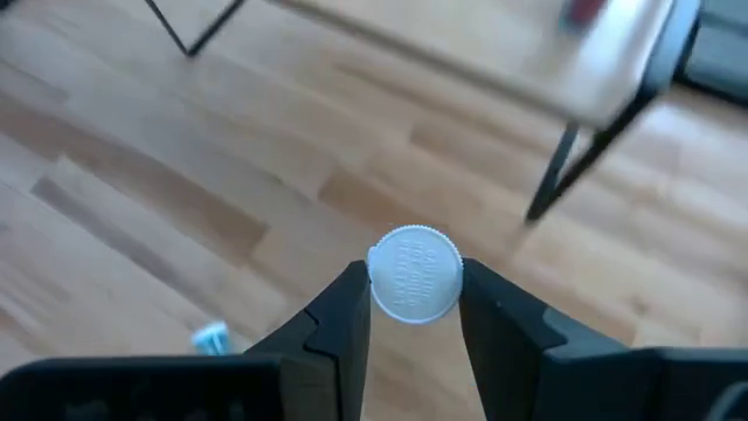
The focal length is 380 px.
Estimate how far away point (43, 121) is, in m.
0.394
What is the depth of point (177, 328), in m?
0.311
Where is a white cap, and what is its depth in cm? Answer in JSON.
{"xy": [414, 259], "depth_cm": 9.9}
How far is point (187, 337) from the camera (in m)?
0.307
